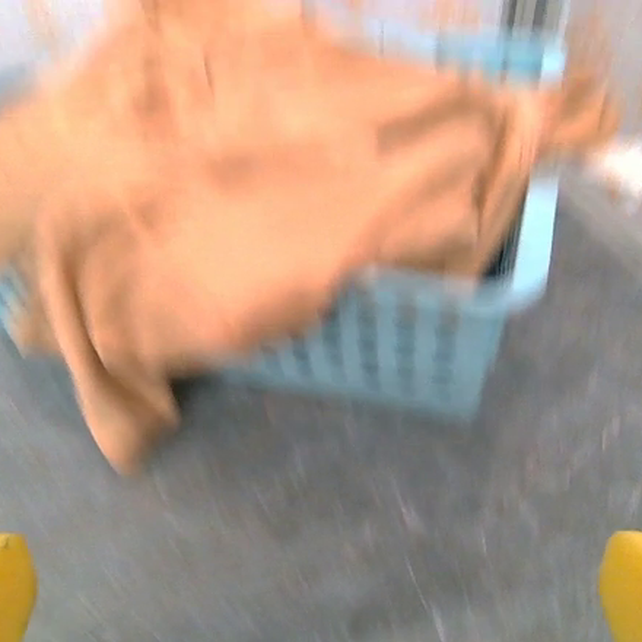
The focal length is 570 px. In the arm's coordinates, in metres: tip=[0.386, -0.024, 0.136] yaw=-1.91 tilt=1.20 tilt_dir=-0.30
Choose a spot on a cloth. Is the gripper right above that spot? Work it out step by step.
Cloth: pixel (188, 186)
Spot straight below the gripper: below the picture
Gap right in the picture ≈ -0.045 m
Gap up in the picture ≈ 0.141 m
Picture right, in the arm's axes = (cos(yaw), sin(yaw)) = (cos(-1.91), sin(-1.91)) = (-0.333, -0.943)
Picture up, in the arm's axes = (-sin(yaw), cos(yaw)) = (0.943, -0.333)
Move = gap right × picture right + gap up × picture up = -0.045 × (-0.333, -0.943) + 0.141 × (0.943, -0.333) = (0.148, -0.005) m
New position = tip + move = (0.386, -0.024) + (0.148, -0.005) = (0.534, -0.029) m
Distance to move = √(0.148² + (-0.005)²) = 0.148 m
Lined up (within 0.02 m)? 0.148 ≥ 0.02, so no
